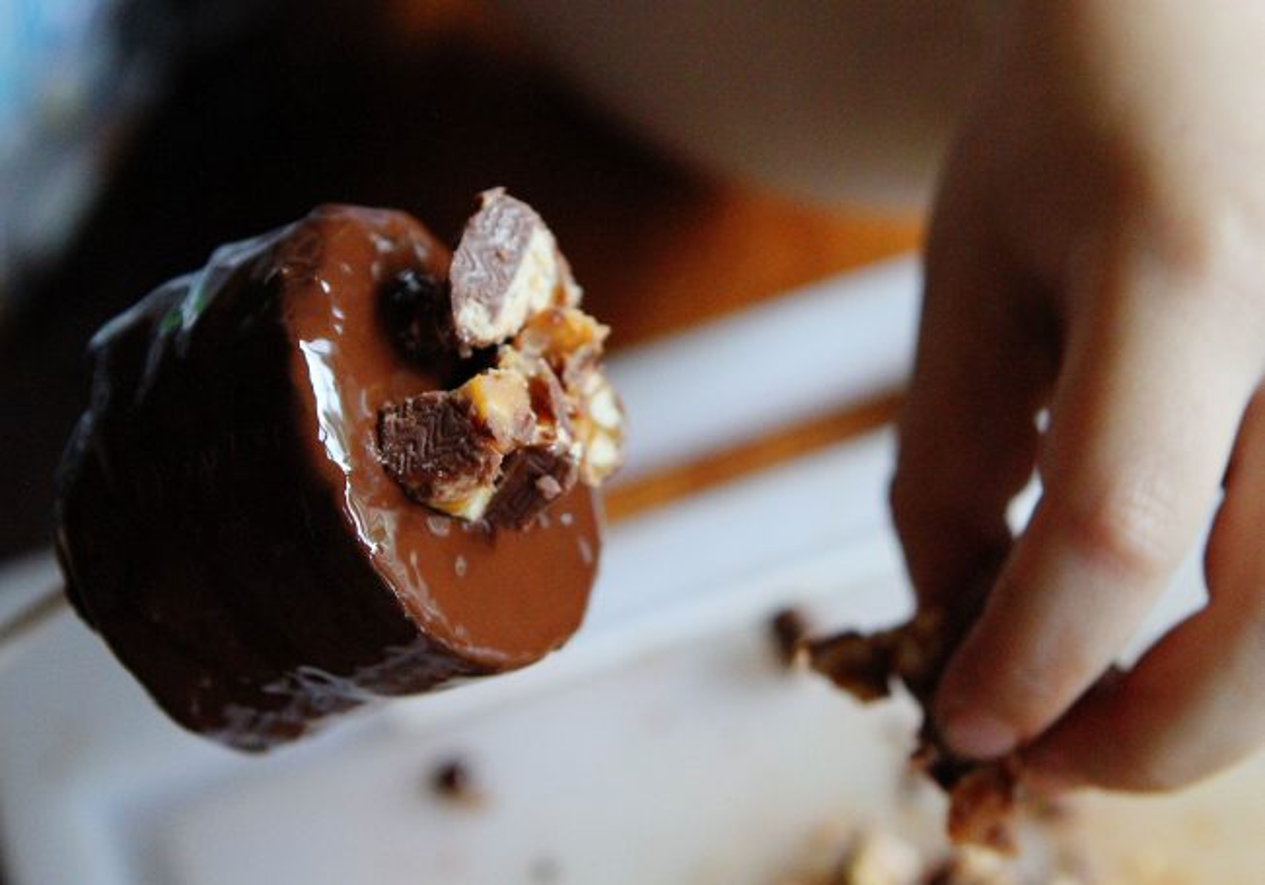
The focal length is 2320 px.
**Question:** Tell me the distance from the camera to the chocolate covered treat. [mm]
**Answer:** About 206 mm from the camera.

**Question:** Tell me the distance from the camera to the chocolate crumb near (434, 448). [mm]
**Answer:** About 209 mm from the camera.

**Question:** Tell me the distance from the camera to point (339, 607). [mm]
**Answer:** About 211 mm from the camera.

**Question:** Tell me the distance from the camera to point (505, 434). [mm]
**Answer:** About 208 mm from the camera.

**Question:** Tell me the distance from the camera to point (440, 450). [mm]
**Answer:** About 209 mm from the camera.

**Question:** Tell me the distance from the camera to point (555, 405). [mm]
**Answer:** About 215 mm from the camera.

